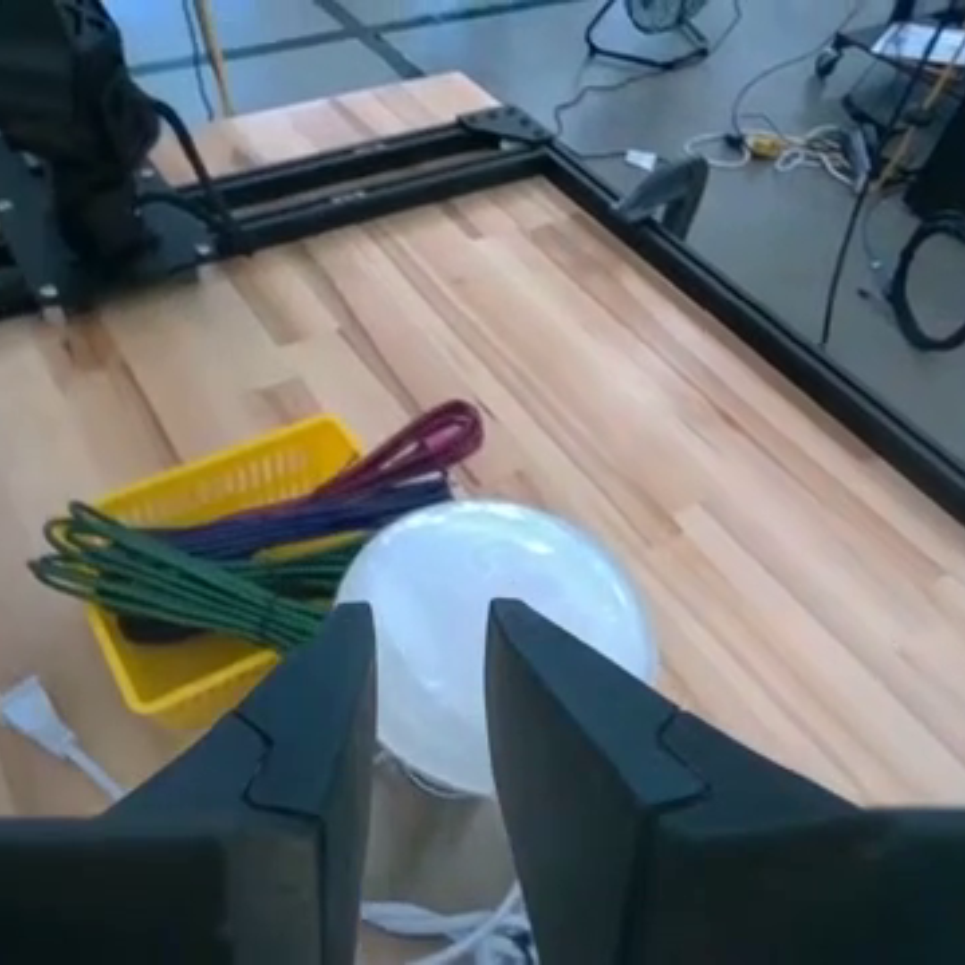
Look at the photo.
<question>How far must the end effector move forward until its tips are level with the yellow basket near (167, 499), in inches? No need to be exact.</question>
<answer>12 inches</answer>
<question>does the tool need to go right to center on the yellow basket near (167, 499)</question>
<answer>No</answer>
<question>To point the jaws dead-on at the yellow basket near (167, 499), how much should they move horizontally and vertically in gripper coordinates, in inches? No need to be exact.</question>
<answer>4 inches left; 4 inches down</answer>
